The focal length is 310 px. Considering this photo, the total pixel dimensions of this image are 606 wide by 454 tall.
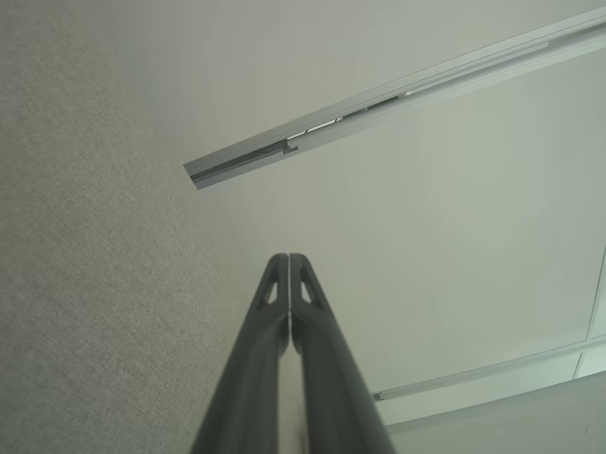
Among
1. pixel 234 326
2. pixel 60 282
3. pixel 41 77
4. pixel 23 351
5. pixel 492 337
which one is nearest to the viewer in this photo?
pixel 23 351

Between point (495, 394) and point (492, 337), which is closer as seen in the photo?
point (492, 337)

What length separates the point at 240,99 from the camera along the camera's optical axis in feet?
2.094

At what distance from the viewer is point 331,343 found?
2.70 inches

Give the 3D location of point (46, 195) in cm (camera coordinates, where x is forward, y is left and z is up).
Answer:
(17.3, 15.0, 1.9)

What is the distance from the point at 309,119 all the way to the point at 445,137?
31.3cm

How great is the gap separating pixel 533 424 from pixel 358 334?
0.765m

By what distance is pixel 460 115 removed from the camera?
2.256 ft

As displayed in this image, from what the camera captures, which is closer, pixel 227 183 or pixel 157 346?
pixel 157 346

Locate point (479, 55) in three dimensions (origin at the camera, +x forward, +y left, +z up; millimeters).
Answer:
(623, -352, 342)

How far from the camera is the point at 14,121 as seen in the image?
0.551 ft

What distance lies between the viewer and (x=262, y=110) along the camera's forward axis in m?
0.651

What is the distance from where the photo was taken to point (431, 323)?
96.9 centimetres

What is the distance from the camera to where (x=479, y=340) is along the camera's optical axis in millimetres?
1011

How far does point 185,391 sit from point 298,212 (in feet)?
1.883

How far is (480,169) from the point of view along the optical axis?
2.445 feet

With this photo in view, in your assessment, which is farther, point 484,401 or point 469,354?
point 484,401

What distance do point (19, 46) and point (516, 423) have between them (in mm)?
1579

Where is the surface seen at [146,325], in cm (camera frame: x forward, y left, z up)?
(21.8, 11.5, -7.2)

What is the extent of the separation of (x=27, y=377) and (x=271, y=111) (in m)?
0.611

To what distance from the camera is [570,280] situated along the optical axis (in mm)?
910

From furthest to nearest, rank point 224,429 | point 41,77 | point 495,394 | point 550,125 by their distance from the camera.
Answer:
point 495,394, point 550,125, point 41,77, point 224,429

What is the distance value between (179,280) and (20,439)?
16.3 cm
